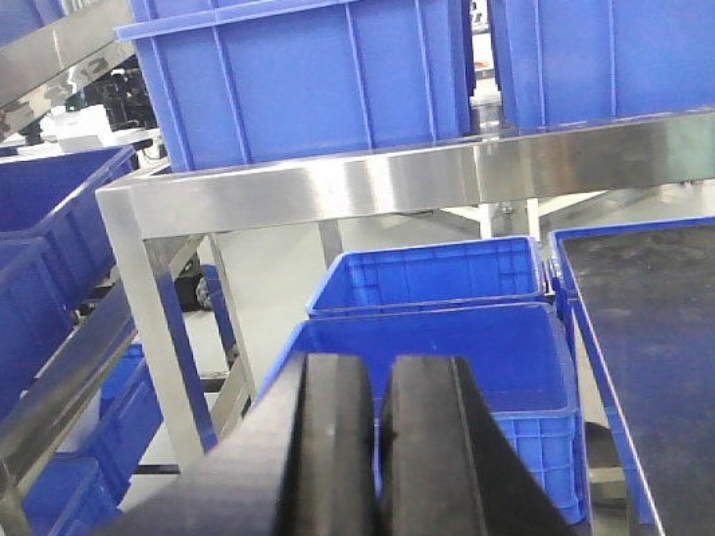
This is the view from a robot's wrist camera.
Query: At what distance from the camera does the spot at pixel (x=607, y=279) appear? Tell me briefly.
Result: Roughly 53.4 centimetres from the viewpoint.
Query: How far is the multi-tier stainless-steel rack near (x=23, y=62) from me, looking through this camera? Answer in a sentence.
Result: It's about 94.6 centimetres away.
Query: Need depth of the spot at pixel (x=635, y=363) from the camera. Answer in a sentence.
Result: That's 41.4 centimetres.
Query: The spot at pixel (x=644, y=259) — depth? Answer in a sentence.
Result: It's 55.9 centimetres away.
